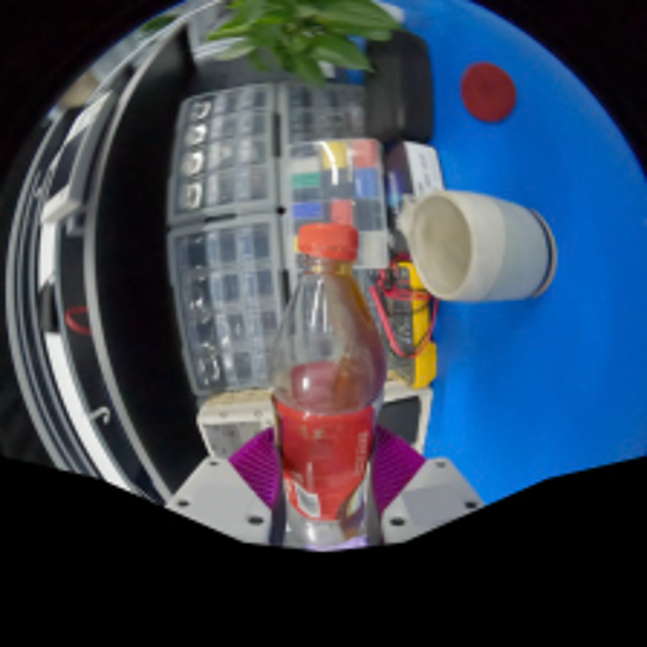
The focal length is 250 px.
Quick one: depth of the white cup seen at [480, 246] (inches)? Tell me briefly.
Roughly 4.5 inches.

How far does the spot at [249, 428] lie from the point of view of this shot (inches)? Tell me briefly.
About 15.5 inches from the camera.

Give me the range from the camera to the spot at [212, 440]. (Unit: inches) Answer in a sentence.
It's roughly 12.4 inches from the lens.

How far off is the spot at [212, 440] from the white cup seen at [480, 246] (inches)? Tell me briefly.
Close to 15.2 inches.

